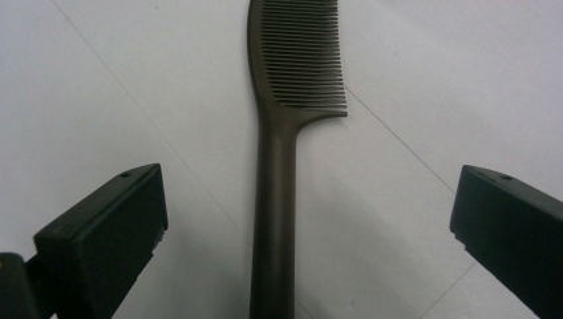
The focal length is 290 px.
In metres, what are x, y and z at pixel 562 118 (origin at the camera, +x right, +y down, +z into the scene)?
(0.148, -0.021, 0.151)

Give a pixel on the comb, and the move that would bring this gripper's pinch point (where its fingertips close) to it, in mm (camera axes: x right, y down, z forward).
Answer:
(279, 133), offset (-10, -19, 29)

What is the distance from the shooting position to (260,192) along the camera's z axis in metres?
0.136

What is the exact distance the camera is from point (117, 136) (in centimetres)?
15.4

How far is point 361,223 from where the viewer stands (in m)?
0.141

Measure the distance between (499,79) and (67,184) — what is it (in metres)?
0.239

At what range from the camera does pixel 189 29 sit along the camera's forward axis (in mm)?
169

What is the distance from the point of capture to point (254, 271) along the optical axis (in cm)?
12.9

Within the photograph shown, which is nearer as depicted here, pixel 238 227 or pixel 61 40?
pixel 238 227

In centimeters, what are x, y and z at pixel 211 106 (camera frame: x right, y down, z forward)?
(-3.8, -2.8, 15.7)

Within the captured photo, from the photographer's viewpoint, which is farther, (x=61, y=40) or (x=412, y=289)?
(x=61, y=40)

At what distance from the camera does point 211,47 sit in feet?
0.544

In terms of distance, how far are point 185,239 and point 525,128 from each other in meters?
0.184

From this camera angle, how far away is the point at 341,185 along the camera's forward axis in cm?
14.6

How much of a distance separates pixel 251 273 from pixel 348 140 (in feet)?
0.269

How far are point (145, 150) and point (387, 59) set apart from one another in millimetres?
142

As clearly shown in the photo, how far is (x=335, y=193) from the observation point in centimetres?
14.5
